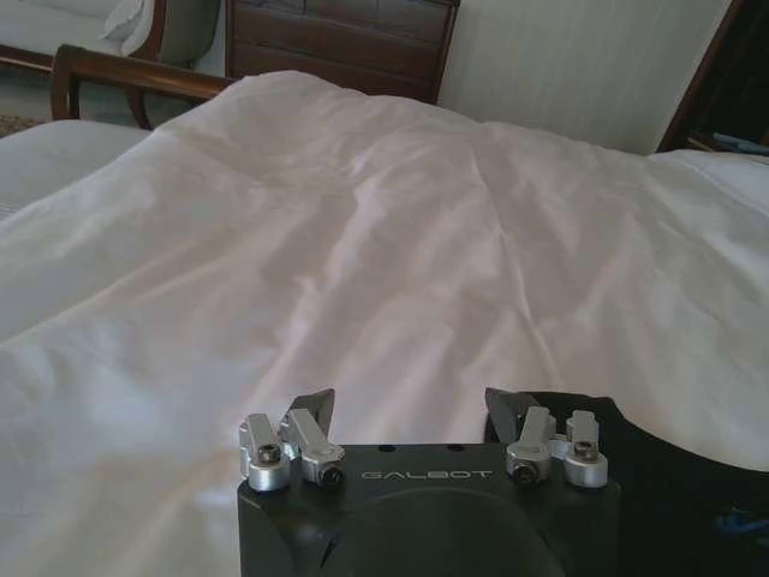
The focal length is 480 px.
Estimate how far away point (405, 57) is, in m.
2.45
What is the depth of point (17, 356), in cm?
27.1
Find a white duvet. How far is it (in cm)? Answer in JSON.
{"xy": [308, 235], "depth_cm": 49.2}
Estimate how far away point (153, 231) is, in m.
0.42
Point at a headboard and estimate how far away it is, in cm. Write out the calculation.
Location: (375, 47)
Edges: (227, 51), (447, 51)
Span in the image = 447 - 227 = 220 px
Physical span ≈ 114.2 cm
Depth = focal length · physical span / span in the image = 480 · 114.2 / 220 = 249.2 cm
